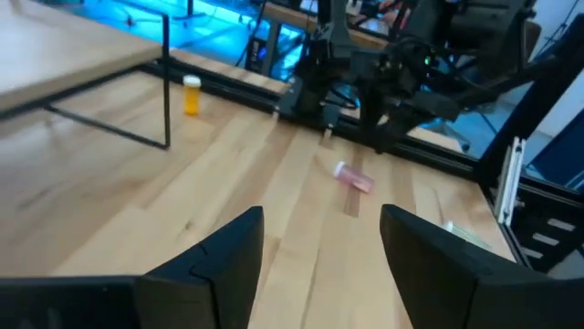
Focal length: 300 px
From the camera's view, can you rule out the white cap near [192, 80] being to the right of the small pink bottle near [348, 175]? yes
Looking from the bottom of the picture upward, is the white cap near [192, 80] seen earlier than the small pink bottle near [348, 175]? no
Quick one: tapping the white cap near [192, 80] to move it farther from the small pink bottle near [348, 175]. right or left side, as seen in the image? right
